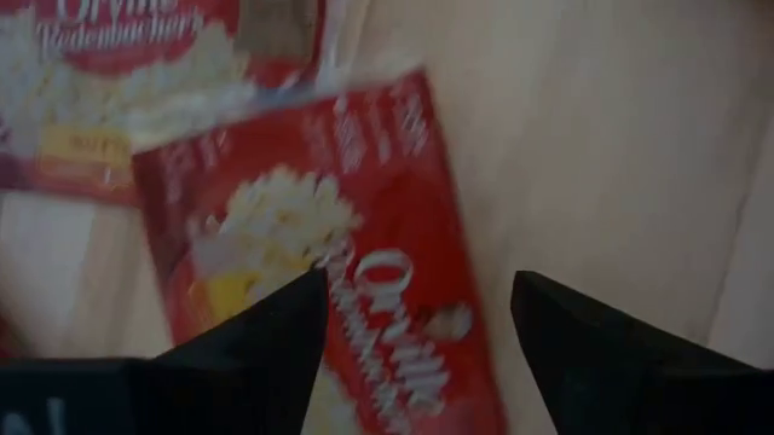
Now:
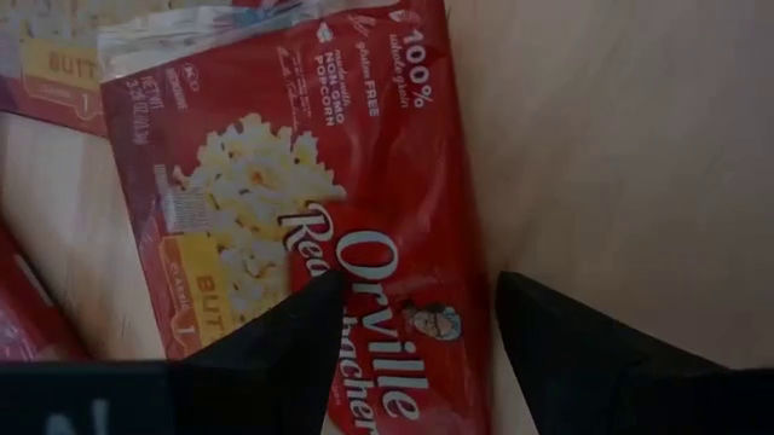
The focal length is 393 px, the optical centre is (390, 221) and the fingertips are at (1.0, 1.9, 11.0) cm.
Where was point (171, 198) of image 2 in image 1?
[202, 244]
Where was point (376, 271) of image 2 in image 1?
[394, 285]
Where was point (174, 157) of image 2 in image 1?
[205, 209]
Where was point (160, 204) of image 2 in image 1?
[190, 252]
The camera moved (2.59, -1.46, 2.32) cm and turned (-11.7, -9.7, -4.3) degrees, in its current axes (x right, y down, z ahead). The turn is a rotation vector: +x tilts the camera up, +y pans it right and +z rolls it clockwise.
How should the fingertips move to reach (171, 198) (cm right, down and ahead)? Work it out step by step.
In image 1: (202, 244)
Lens distortion: small
Corrected for the turn = (202, 244) rotated by (11.7, 9.7, 4.3) degrees = (279, 153)
Disparity in x = 279 - 171 = 108 px
Pixels from centre = 279 - 390 = -111 px
Depth = (focal length * move right - pixels from centre * move ahead) / disparity = (393 * 2.59 - (-111) * 2.32) / 108 = (1017.87 - (-257.52)) / 108 = 1275.39 / 108 = 11.8 cm
Right of the camera = (x - centre x) * depth / focal length = (171 - 390) * 11.8 / 393 = -6.6 cm
Down from the camera = (y - centre y) * depth / focal length = (198 - 221) * 11.8 / 393 = -0.7 cm
Offset = (right, down, depth) - fingertips = (-6.6, -0.7, 11.8) - (1.0, 1.9, 11.0) = (-7.6, -2.6, 0.8) cm
Between the fingers? no
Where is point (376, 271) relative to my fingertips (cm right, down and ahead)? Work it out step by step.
In image 1: (394, 285)
Lens distortion: small
Corrected for the turn = (394, 285) rotated by (11.7, 9.7, 4.3) degrees = (459, 207)
Disparity in x = 459 - 376 = 83 px
Pixels from centre = 459 - 390 = 69 px
Depth = (focal length * move right - pixels from centre * move ahead) / disparity = (393 * 2.59 - 69 * 2.32) / 83 = (1017.87 - 160.08) / 83 = 857.79 / 83 = 10.3 cm
Right of the camera = (x - centre x) * depth / focal length = (376 - 390) * 10.3 / 393 = -0.4 cm
Down from the camera = (y - centre y) * depth / focal length = (271 - 221) * 10.3 / 393 = 1.3 cm
Offset = (right, down, depth) - fingertips = (-0.4, 1.3, 10.3) - (1.0, 1.9, 11.0) = (-1.4, -0.6, -0.7) cm
Between the fingers? yes
